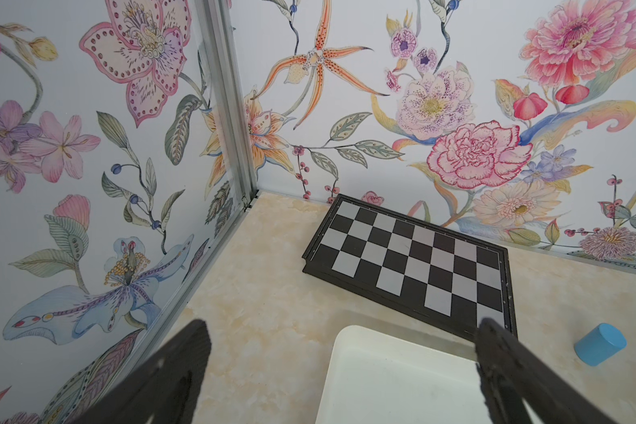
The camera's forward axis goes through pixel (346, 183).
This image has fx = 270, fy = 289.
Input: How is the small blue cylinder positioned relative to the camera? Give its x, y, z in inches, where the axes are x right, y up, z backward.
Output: (13.1, -7.6, -13.7)
